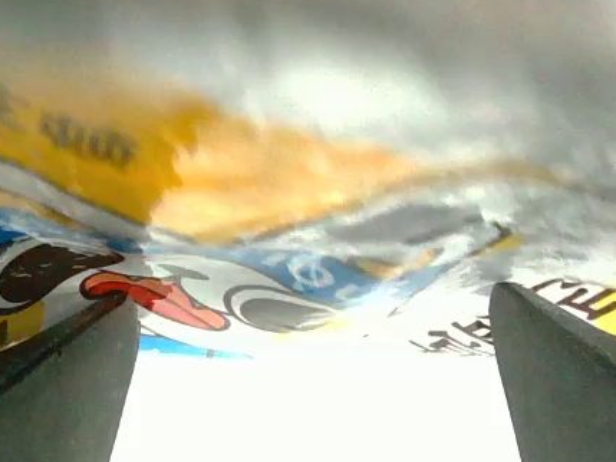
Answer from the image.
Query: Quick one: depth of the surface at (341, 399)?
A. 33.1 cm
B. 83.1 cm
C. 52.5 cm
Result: A.
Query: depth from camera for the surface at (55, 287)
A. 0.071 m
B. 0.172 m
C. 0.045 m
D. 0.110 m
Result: D.
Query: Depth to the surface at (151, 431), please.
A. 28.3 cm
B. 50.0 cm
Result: A.
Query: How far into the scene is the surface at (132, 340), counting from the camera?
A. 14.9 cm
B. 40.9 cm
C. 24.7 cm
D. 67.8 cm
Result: A.
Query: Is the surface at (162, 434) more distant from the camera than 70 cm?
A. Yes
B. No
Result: B.
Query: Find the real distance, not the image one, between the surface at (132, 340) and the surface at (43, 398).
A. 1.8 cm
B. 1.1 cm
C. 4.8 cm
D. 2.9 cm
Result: C.
